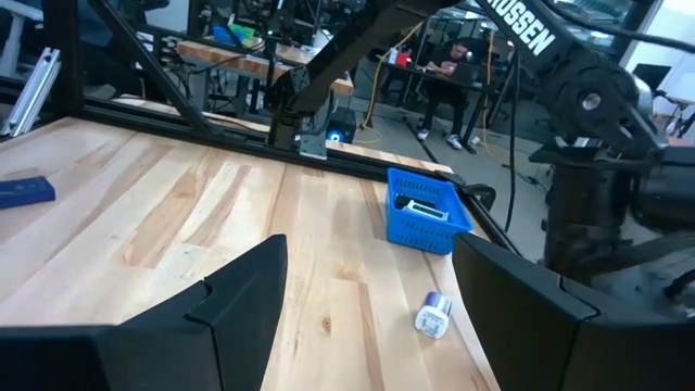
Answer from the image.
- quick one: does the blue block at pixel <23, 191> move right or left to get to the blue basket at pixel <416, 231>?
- Right
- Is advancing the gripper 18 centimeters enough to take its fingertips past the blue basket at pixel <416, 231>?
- No
